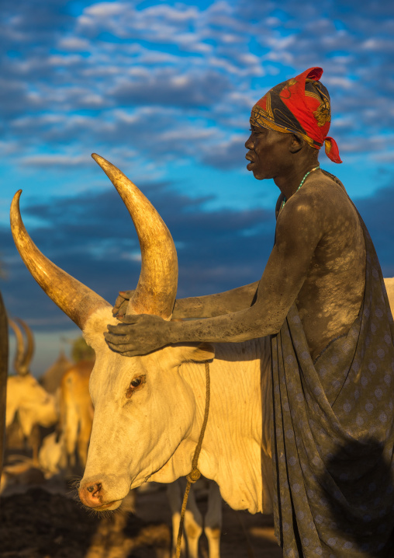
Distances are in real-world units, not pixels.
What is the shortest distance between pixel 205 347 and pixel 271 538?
426 cm

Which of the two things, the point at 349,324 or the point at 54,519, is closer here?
the point at 349,324

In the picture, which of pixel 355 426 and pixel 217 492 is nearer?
pixel 355 426

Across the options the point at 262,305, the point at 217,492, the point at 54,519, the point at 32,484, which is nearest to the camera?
the point at 262,305

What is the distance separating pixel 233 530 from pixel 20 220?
16.6ft

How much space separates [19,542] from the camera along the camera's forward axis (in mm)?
6191

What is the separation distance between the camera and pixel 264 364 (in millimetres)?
3387

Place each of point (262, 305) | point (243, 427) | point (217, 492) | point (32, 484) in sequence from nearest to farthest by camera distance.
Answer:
point (262, 305), point (243, 427), point (217, 492), point (32, 484)

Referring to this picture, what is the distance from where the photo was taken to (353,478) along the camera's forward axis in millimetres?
2617

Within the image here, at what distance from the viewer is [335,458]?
2.60 m

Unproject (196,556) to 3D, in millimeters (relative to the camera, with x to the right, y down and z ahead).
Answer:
(-3, 2348, 4945)

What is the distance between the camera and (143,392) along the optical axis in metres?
2.84

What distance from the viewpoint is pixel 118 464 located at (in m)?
2.70

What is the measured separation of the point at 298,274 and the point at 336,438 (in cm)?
75

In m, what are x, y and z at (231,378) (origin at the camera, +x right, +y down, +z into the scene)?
(0.20, 0.57, 3.33)

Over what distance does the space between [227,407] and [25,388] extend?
31.3 ft

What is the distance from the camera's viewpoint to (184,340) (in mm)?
2719

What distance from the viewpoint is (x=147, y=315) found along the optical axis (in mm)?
2705

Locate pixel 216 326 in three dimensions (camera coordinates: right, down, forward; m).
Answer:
(0.09, 0.22, 2.67)

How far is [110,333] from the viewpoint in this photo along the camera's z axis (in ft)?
9.11

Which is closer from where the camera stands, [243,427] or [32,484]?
[243,427]

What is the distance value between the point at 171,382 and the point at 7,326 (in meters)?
1.84

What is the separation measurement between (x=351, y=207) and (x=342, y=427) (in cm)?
101
